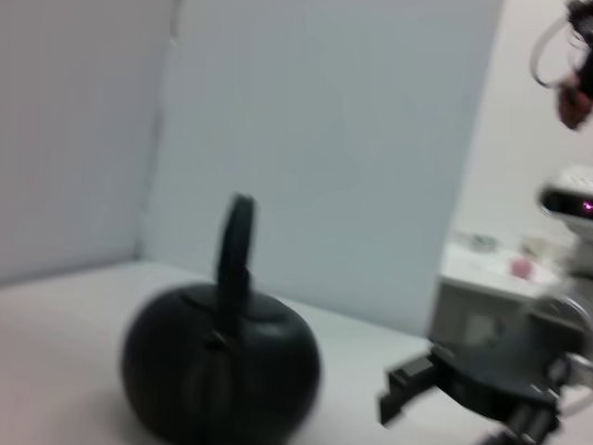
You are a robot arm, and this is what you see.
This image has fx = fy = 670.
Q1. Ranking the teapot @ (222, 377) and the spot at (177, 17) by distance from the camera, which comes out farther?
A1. The spot at (177, 17).

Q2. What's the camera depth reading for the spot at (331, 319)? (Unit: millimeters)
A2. 819 mm.

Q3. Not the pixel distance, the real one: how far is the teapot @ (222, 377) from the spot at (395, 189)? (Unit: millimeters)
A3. 528 mm.

